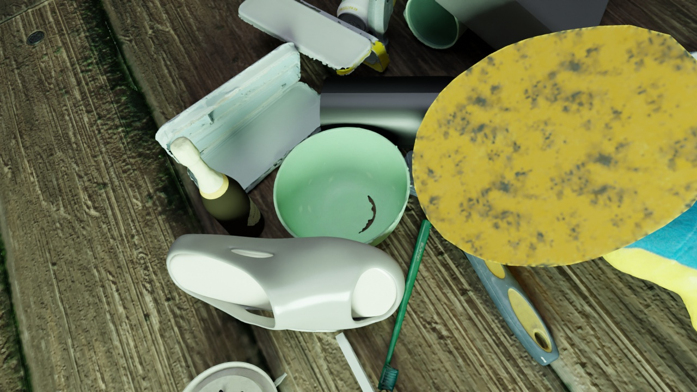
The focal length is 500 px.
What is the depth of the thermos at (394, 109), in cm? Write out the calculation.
Opposite edges: (324, 81), (451, 81)
Actual size parallel to the image plane ≈ 15.2 cm
Size in the image = 451 - 324 = 127 px
Depth = focal length · actual size / size in the image = 500 · 15.2 / 127 = 59.8 cm
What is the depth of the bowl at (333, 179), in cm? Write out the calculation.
Opposite edges: (273, 186), (410, 186)
Actual size parallel to the image plane ≈ 15.5 cm
Size in the image = 410 - 273 = 137 px
Depth = focal length · actual size / size in the image = 500 · 15.5 / 137 = 56.6 cm
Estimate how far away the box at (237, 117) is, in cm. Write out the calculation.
Opposite edges: (162, 146), (299, 53)
Actual size parallel to the image plane ≈ 21.2 cm
Size in the image = √((299 - 162)² + (146 - 53)²) = 166 px
Depth = focal length · actual size / size in the image = 500 · 21.2 / 166 = 63.9 cm
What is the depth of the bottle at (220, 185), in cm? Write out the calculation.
Opposite edges: (171, 143), (260, 235)
Actual size parallel to the image plane ≈ 13.8 cm
Size in the image = √((260 - 171)² + (235 - 143)²) = 128 px
Depth = focal length · actual size / size in the image = 500 · 13.8 / 128 = 53.9 cm
